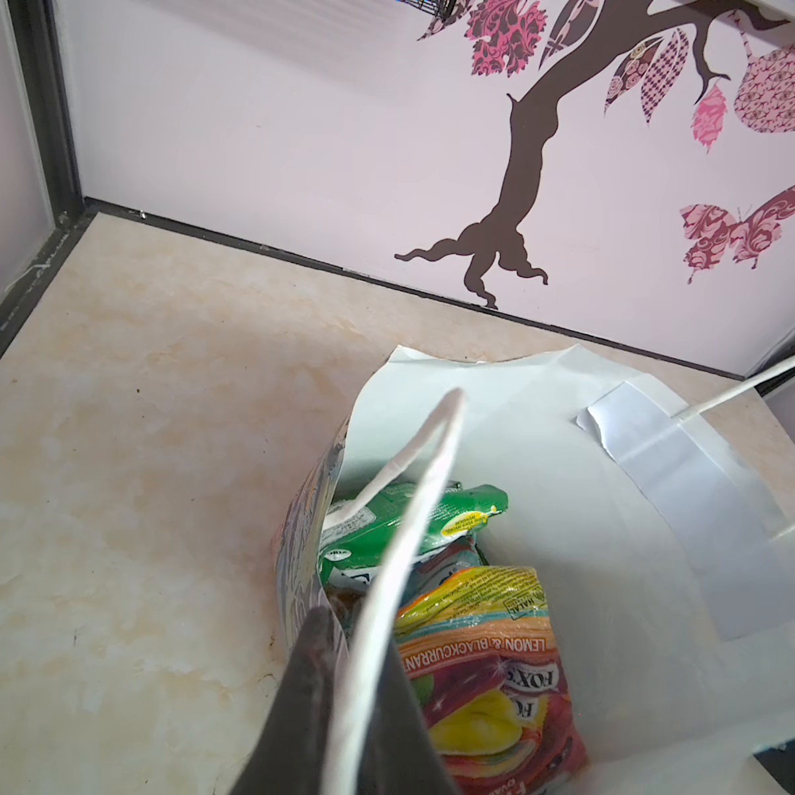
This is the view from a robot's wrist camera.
Q: How far do the fingertips need to slide left or right to match up with the fruit-candy pouch at (472, 631)? Give it in inches.
A: The side-to-side move that centers the gripper on the fruit-candy pouch at (472, 631) is 2.5 inches right.
Q: distance from camera to the fruit-candy pouch at (472, 631)? Give it in inches.
A: Along the camera's viewing axis, the fruit-candy pouch at (472, 631) is 8.2 inches out.
